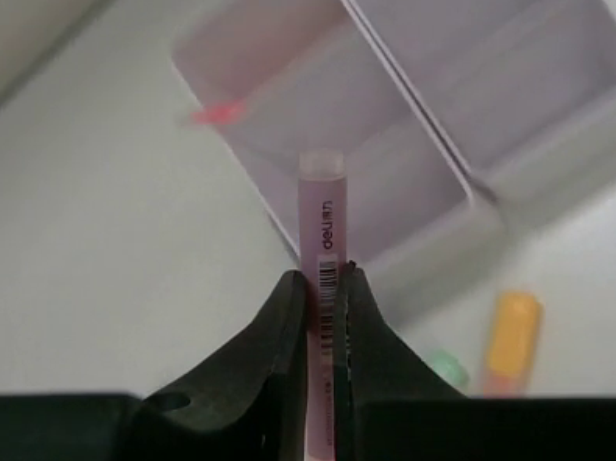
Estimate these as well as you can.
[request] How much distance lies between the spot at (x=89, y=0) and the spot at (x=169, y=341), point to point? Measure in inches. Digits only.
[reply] 13.9
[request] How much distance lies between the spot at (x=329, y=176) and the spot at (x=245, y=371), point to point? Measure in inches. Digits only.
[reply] 2.4
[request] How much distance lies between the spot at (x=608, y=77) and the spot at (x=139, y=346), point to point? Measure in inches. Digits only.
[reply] 14.7
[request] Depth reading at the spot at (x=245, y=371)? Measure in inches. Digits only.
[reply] 3.4
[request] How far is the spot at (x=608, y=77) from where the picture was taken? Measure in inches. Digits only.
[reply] 11.8
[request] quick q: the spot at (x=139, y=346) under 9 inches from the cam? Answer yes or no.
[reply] No
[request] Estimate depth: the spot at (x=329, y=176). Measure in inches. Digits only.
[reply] 5.4
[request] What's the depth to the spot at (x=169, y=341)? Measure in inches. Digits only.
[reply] 18.4
